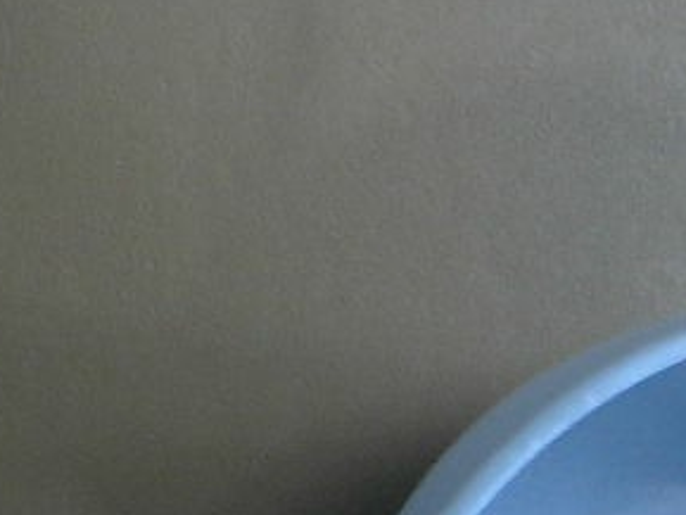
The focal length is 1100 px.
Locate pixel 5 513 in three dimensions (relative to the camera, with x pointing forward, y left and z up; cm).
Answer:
(18.6, 5.6, -4.3)

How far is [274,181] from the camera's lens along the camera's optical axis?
18.9cm

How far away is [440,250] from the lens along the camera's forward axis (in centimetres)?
19.6

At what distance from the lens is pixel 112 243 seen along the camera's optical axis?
0.185 meters

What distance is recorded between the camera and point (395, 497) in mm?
200

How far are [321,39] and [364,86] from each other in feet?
0.037

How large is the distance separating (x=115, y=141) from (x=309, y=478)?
0.067 meters

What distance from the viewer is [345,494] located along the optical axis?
198mm

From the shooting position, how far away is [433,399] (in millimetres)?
199

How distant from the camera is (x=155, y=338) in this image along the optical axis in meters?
0.188

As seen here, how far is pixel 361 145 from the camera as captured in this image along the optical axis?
0.628ft

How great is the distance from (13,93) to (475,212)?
8.2 cm

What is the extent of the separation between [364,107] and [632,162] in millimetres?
49

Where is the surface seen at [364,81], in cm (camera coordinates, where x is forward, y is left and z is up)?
(18.9, -0.4, 3.0)

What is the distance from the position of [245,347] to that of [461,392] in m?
0.039

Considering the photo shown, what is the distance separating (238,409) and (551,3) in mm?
89

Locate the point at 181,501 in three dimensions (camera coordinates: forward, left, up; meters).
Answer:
(0.192, 0.028, -0.041)

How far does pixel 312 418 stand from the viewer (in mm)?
195
